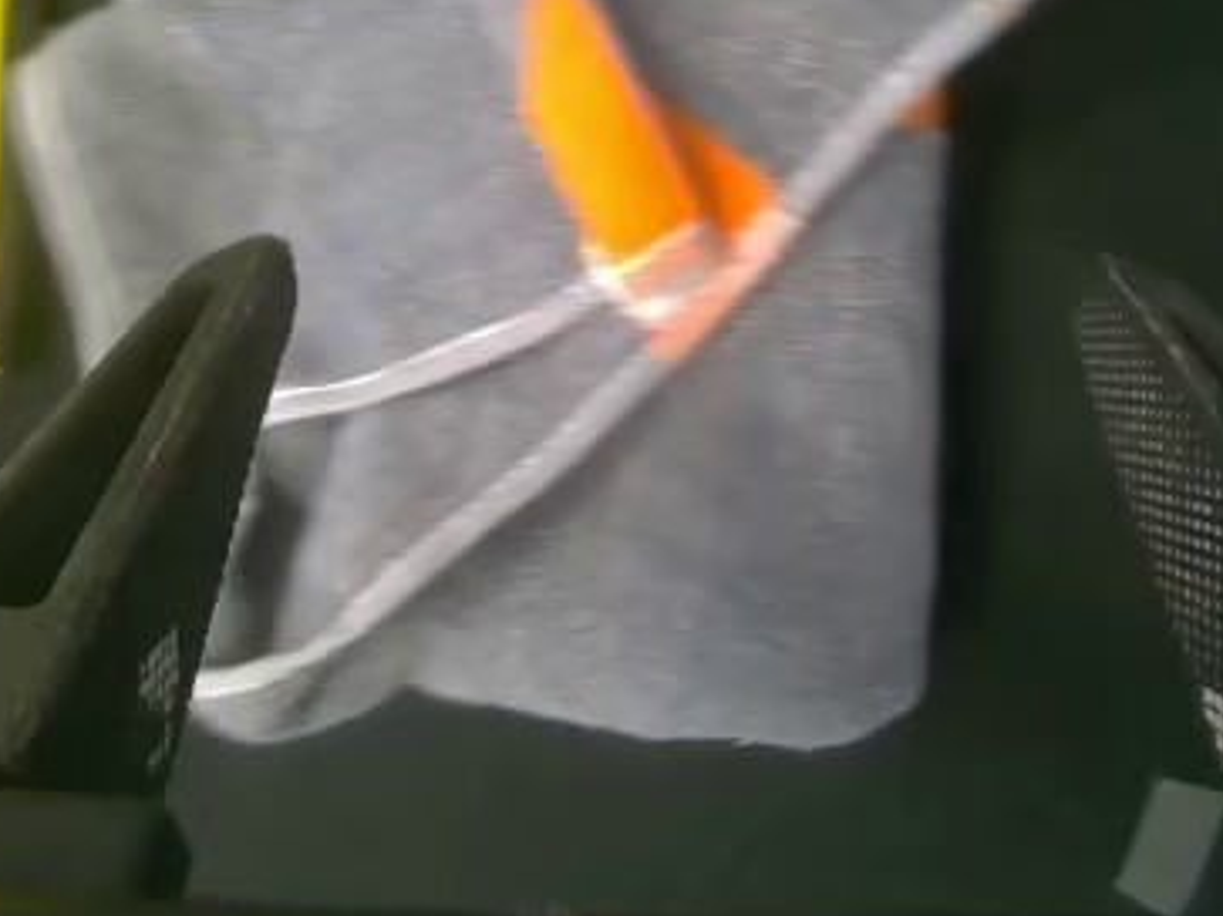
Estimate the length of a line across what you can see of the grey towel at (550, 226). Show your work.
True size ≈ 17.4 cm
Edge pixels: (44, 220), (933, 231)
Apparent size = √((933 − 44)² + (231 − 220)²) = 889 px
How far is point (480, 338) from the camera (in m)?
0.195
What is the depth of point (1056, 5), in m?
0.199
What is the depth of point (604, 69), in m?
0.169
